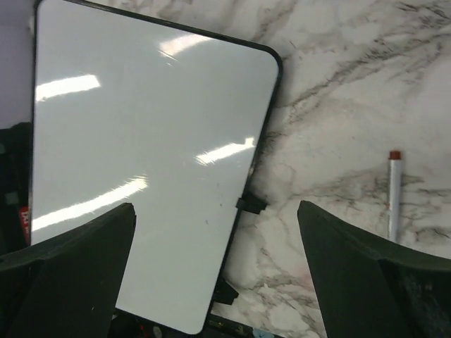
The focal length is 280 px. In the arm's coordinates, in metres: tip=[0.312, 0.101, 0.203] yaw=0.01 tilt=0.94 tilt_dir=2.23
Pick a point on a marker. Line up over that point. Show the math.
Marker: pixel (395, 163)
Going straight down, the gripper lands at: (336, 164)
Gap right in the picture ≈ 0.055 m
Gap up in the picture ≈ 0.005 m
Picture right, in the arm's axes = (cos(yaw), sin(yaw)) = (cos(0.01), sin(0.01)) = (1.000, 0.010)
Picture up, in the arm's axes = (-sin(yaw), cos(yaw)) = (-0.010, 1.000)
Move = gap right × picture right + gap up × picture up = 0.055 × (1.000, 0.010) + 0.005 × (-0.010, 1.000) = (0.055, 0.006) m
New position = tip + move = (0.312, 0.101) + (0.055, 0.006) = (0.367, 0.107) m
Length of the move = √(0.055² + 0.006²) = 0.055 m
Lined up before the move (within 0.02 m)? 0.055 ≥ 0.02, so no
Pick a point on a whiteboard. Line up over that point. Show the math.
Whiteboard: pixel (151, 105)
Going straight down, the gripper lands at: (336, 164)
Gap right in the picture ≈ -0.189 m
Gap up in the picture ≈ 0.066 m
Picture right, in the arm's axes = (cos(yaw), sin(yaw)) = (cos(0.01), sin(0.01)) = (1.000, 0.010)
Picture up, in the arm's axes = (-sin(yaw), cos(yaw)) = (-0.010, 1.000)
Move = gap right × picture right + gap up × picture up = -0.189 × (1.000, 0.010) + 0.066 × (-0.010, 1.000) = (-0.190, 0.064) m
New position = tip + move = (0.312, 0.101) + (-0.190, 0.064) = (0.122, 0.165) m
Length of the move = √((-0.190)² + 0.064²) = 0.200 m
Lined up before the move (within 0.02 m)? 0.200 ≥ 0.02, so no
